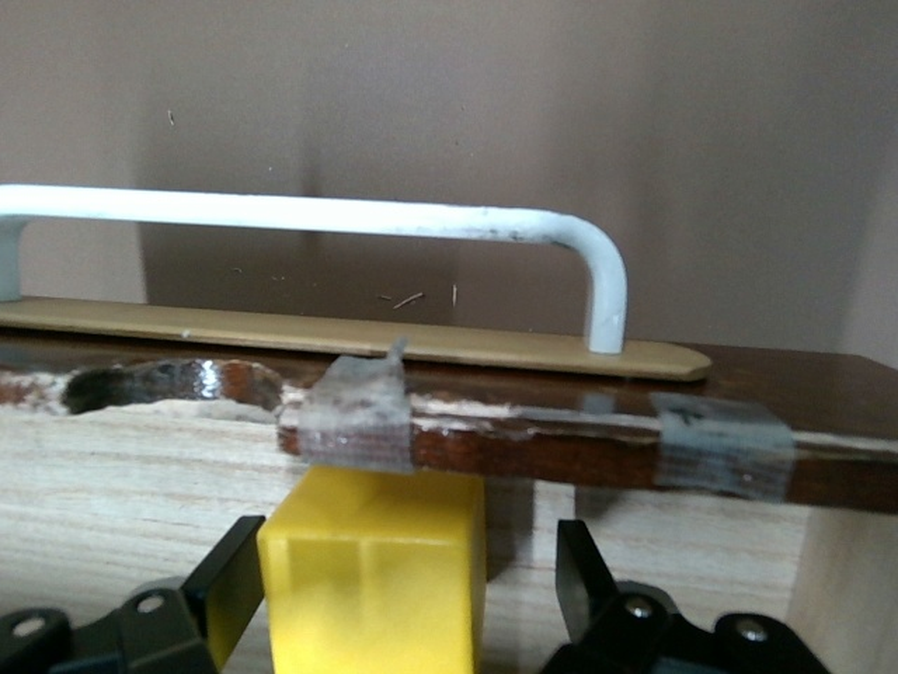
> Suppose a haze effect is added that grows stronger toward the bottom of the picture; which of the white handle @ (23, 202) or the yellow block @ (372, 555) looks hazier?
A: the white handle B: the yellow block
B
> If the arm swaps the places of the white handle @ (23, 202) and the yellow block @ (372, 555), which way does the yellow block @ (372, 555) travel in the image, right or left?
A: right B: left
B
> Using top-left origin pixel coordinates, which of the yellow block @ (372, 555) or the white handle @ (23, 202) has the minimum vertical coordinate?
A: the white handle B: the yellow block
A
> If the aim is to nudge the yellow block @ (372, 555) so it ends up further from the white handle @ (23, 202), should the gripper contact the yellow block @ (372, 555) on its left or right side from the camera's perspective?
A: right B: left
B
